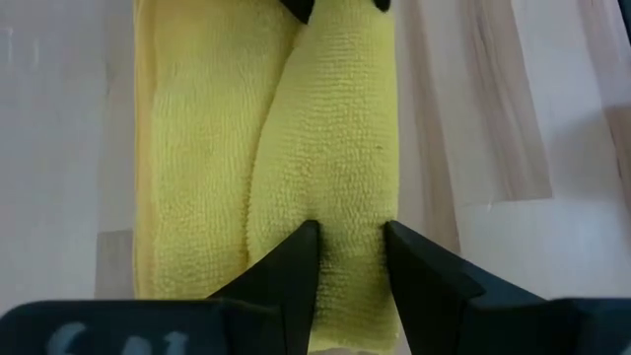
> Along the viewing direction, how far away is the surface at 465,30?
Around 142 millimetres.
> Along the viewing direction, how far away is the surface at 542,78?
Around 138 millimetres.
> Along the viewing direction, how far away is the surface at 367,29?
Around 113 millimetres.
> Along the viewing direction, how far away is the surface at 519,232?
Around 131 millimetres.
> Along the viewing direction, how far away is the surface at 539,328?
Around 40 millimetres.
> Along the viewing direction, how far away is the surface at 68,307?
Around 35 millimetres.
